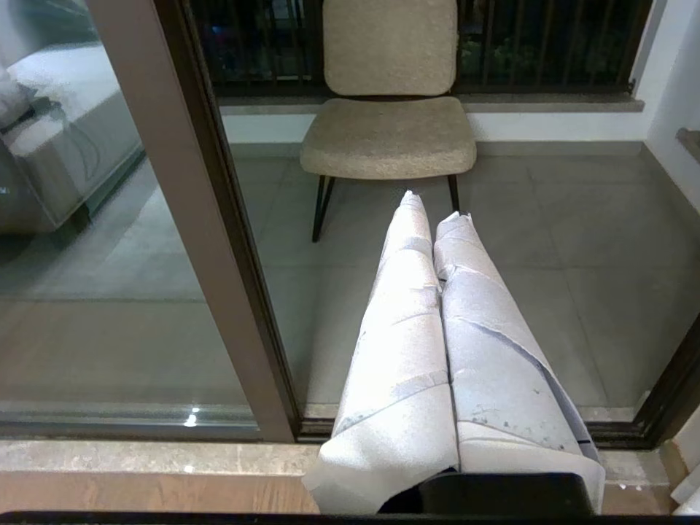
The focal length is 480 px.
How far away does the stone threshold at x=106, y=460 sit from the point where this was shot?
120.7 centimeters.

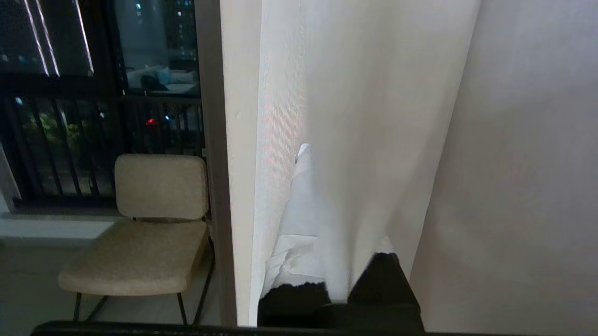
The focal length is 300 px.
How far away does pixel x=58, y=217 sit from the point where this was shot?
197.1 centimeters.

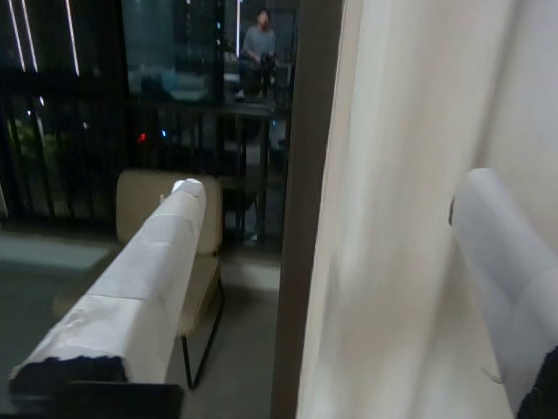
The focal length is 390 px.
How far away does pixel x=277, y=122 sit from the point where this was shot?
196.8 centimeters.

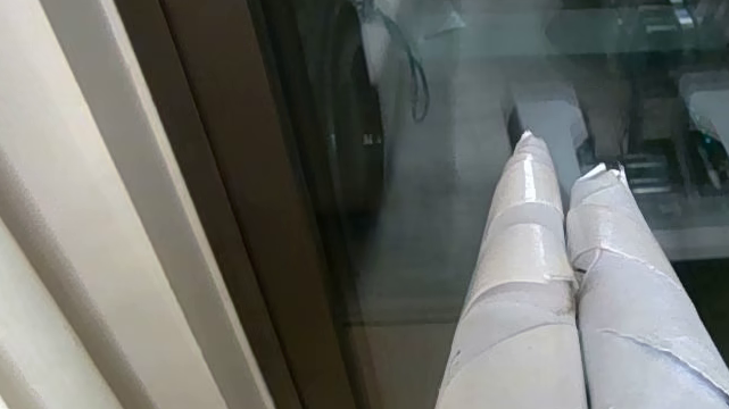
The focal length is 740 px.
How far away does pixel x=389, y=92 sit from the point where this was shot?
60.7 centimeters.

